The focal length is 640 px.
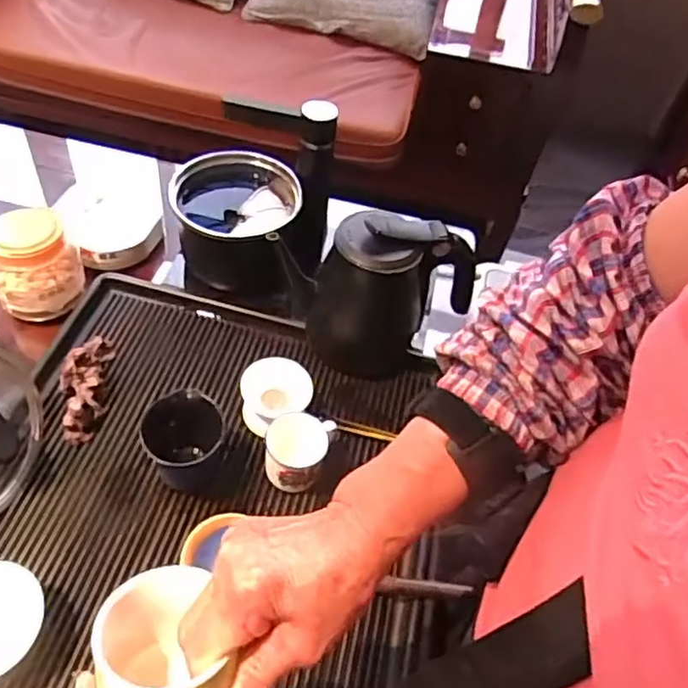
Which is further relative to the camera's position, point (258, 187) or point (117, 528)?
point (258, 187)

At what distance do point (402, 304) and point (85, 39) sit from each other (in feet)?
3.523

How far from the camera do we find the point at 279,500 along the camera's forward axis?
0.685 m

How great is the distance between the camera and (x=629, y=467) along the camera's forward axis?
0.271 metres

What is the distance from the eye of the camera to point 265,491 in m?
0.691

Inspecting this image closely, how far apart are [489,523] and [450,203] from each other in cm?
121.2

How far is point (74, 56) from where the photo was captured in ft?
4.437

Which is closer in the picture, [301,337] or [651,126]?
[301,337]

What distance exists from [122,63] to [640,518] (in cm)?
144.0

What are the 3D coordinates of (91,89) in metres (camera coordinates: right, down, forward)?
(-0.571, -0.575, 1.367)

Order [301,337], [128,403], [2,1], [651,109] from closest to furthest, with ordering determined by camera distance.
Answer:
[128,403] < [301,337] < [2,1] < [651,109]

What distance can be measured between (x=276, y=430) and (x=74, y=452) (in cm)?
22.1

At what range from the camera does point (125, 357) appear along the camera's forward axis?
75.6cm

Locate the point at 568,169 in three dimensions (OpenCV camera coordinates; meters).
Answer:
(0.605, -0.476, 1.733)

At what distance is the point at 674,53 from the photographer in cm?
161.8

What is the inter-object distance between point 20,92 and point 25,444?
3.599 ft

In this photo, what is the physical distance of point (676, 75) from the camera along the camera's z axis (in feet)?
5.482

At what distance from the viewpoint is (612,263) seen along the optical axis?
0.339 m

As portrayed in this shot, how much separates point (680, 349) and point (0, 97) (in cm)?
165.5

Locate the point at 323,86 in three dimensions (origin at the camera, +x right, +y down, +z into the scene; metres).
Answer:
(-0.047, -0.586, 1.405)

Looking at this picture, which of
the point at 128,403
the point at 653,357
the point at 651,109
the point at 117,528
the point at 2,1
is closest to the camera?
the point at 653,357

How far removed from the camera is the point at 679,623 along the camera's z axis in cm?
21.6

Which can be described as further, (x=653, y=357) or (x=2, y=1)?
(x=2, y=1)
